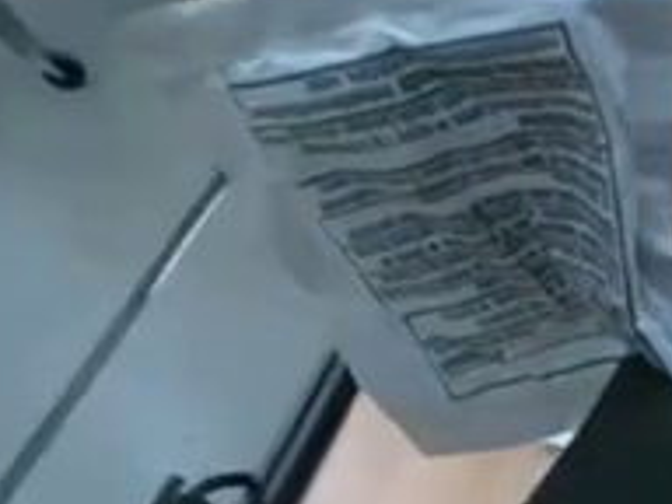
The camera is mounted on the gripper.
What's the range from the camera to the spot at (43,365)? Report lengths in m. Round it. -> 2.5 meters
Checking: how far is the spot at (138,187) from my camera right now? Report lengths in m. Round it. -> 2.9 meters
More than 0.17 meters between the camera and the spot at (309,197)? (yes/no) -> no
